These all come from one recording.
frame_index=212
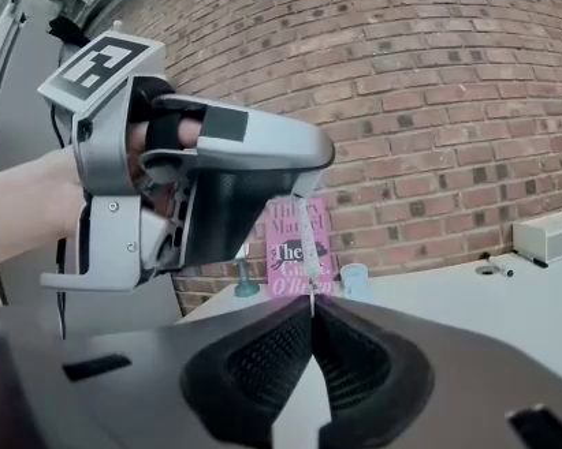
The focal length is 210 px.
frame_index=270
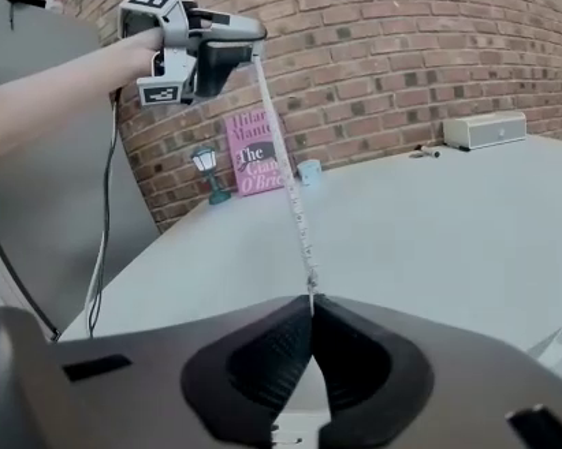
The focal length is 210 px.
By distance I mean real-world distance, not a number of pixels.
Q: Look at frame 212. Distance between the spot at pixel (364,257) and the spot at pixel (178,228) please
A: 490 millimetres
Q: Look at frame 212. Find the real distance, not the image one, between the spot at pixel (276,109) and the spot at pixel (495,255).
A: 761 millimetres
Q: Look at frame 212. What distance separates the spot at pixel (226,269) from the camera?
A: 689 millimetres
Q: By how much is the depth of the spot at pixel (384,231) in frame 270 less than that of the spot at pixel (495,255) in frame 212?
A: 132 millimetres
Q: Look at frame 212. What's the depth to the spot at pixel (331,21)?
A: 429 millimetres
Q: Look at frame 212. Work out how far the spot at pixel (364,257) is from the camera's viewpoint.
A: 530 millimetres
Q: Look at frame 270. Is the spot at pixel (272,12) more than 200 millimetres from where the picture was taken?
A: Yes
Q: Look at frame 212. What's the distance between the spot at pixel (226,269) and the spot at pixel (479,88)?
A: 950 millimetres
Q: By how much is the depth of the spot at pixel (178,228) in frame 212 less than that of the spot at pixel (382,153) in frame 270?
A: 431 millimetres
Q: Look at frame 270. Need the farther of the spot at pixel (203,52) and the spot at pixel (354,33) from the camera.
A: The spot at pixel (354,33)
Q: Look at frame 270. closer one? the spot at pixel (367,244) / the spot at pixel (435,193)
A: The spot at pixel (367,244)
